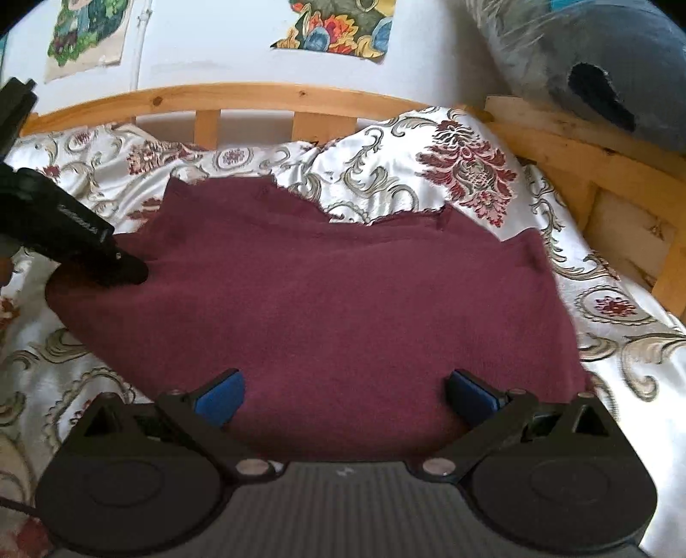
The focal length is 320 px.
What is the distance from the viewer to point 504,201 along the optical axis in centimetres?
37.7

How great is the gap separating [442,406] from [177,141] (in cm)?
64.7

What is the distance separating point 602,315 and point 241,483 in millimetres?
269

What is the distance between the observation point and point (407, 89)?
0.57 m

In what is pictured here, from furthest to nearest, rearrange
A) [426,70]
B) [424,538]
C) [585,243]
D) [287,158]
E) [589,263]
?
1. [426,70]
2. [287,158]
3. [585,243]
4. [589,263]
5. [424,538]

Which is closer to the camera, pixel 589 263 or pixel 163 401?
pixel 163 401

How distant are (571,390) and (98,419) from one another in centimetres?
20.2

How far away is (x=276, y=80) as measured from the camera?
1.728ft

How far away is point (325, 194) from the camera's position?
0.38 m

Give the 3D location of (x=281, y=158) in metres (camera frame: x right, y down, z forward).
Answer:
(-0.110, -0.233, 0.485)

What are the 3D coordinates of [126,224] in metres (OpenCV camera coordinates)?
(-0.263, -0.089, 0.305)

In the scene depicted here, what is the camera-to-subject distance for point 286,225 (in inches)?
12.55

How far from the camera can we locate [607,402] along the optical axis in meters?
0.12

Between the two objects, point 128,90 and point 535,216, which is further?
point 128,90

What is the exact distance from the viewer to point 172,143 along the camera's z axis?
468 millimetres

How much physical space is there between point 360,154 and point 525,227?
0.837 feet

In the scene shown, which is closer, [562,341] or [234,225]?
[562,341]

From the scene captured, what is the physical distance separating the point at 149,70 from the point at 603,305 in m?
0.84

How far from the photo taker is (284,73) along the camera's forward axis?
522mm

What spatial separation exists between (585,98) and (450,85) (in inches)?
16.16

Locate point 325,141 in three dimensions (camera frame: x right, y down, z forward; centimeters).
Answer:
(-4.3, -29.8, 55.3)

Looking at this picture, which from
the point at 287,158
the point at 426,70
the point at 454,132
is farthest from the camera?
the point at 426,70

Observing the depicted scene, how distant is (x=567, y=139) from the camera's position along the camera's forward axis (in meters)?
0.34
